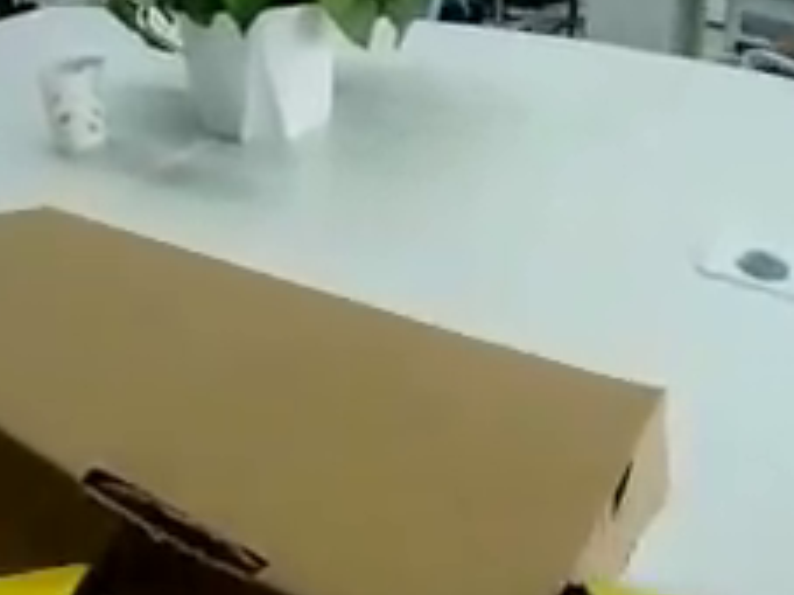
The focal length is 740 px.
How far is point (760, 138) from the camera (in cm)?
65.5
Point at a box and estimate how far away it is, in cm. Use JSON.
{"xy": [344, 498], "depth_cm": 12.2}
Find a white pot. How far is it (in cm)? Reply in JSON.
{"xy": [260, 85], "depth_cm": 65.7}
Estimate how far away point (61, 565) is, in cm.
13.1
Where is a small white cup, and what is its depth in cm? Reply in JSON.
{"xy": [71, 85], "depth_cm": 67.7}
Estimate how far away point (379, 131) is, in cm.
69.7
